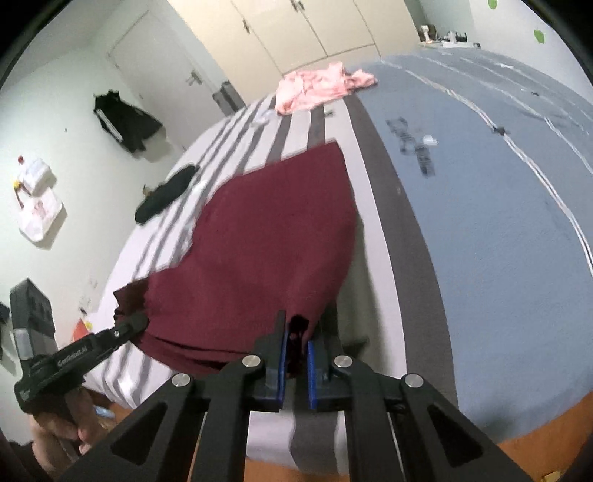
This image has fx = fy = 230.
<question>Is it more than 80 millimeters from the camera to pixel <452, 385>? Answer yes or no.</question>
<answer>Yes</answer>
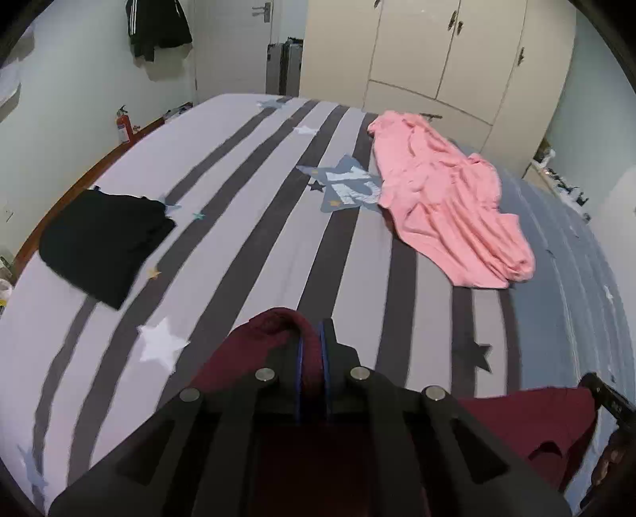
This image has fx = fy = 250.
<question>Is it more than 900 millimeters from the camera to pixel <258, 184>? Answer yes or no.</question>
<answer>No</answer>
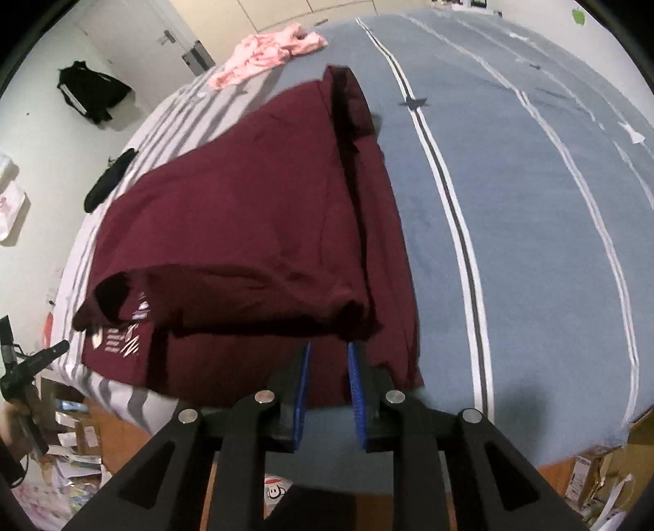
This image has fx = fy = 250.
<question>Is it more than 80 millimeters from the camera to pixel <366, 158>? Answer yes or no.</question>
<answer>Yes</answer>
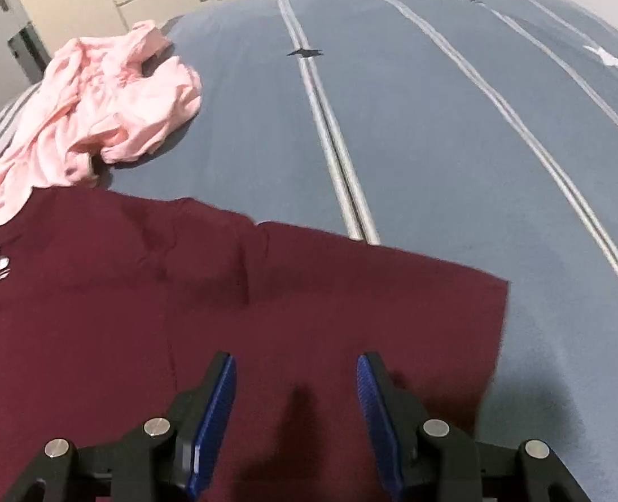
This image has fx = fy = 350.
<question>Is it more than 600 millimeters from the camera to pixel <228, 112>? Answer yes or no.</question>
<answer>No</answer>
